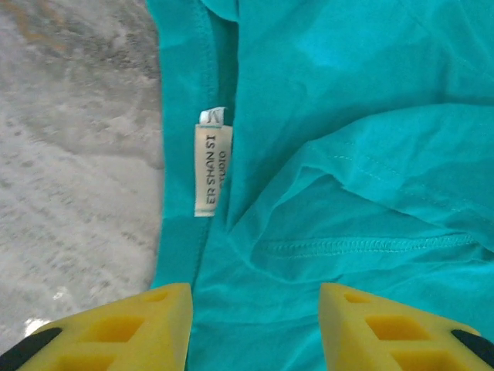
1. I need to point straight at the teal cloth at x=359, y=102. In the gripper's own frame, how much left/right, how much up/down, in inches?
The alignment correction needed for the teal cloth at x=359, y=102 in the gripper's own frame is 2.0 in right and 1.8 in up.
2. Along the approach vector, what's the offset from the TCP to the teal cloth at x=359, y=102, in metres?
Approx. 0.079 m.
